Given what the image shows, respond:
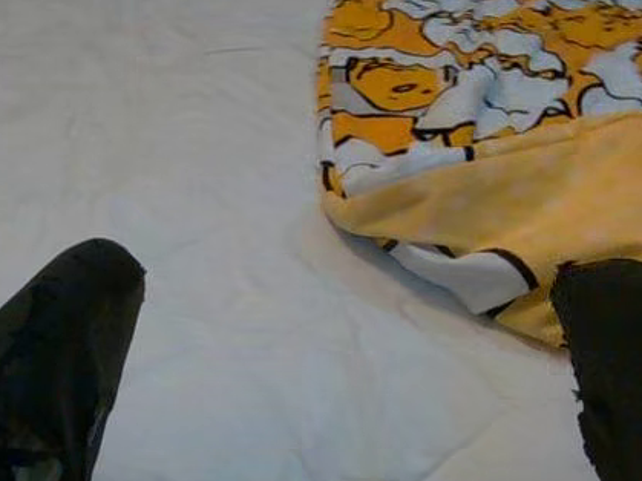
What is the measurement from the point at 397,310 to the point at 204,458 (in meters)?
0.150

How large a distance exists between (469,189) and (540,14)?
57.0cm

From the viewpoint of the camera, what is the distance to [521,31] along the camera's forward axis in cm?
79.5

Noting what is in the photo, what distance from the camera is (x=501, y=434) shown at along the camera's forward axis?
34.9 centimetres

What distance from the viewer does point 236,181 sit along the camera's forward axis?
1.749ft

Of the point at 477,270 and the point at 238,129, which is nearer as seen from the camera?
the point at 477,270

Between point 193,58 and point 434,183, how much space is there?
470mm

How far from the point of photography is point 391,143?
22.06 inches

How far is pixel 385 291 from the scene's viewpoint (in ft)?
1.371

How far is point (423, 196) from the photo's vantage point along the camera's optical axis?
1.295 ft

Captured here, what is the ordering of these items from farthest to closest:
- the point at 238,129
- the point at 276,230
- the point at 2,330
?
the point at 238,129 > the point at 276,230 > the point at 2,330

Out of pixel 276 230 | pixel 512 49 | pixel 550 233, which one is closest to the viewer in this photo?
pixel 550 233

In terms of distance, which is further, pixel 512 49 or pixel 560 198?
pixel 512 49

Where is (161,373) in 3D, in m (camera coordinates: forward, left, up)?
(0.375, 0.097, -0.080)

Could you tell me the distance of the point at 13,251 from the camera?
1.504ft

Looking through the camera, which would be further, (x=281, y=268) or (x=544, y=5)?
(x=544, y=5)

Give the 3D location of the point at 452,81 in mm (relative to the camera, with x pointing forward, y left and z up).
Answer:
(668, -141, 170)

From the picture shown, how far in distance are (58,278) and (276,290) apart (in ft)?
1.111

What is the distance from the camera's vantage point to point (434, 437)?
1.144 feet

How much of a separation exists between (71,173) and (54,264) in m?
0.494

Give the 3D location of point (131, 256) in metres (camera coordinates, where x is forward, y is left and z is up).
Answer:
(0.103, 0.032, -0.003)

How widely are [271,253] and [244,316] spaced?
0.064 metres

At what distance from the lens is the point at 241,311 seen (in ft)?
1.343
